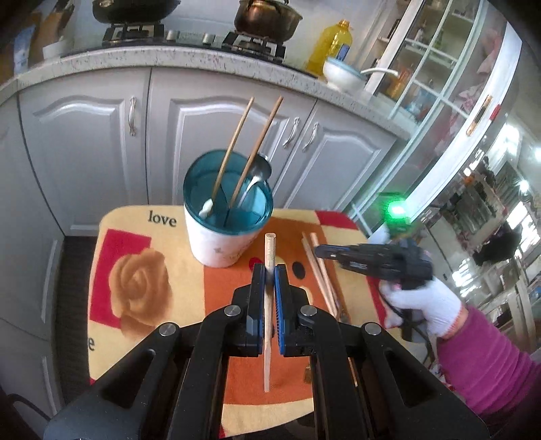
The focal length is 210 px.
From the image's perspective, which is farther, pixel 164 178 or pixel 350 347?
pixel 164 178

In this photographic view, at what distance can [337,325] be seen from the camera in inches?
2.75

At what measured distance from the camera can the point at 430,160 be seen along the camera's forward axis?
0.757 meters

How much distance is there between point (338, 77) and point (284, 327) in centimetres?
66.1

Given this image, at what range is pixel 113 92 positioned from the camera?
1.044 ft

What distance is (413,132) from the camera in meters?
0.665

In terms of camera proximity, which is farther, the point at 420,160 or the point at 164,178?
the point at 420,160

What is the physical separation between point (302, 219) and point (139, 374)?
443 millimetres

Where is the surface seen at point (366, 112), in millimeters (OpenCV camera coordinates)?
(312, -345, 545)

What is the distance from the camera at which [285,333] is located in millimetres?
72

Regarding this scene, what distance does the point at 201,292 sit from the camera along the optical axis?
28.7cm

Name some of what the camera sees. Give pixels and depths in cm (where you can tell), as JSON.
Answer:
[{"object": "pale wooden chopstick", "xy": [269, 305]}, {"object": "patterned cloth", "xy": [135, 271], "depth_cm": 26.7}, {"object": "grey cabinet doors", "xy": [101, 135], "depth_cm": 38.8}, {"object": "metal spoon", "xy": [262, 168], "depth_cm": 27.8}, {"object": "utensil holder", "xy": [223, 230], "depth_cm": 23.4}]

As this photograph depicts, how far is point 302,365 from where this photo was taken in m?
0.260

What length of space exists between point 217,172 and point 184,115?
0.933 ft

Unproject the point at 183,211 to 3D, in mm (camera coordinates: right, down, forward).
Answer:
(-159, -19, 370)

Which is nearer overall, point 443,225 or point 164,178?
point 164,178

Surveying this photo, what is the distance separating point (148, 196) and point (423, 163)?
117.7 centimetres

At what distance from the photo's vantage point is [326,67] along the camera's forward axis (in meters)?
0.497
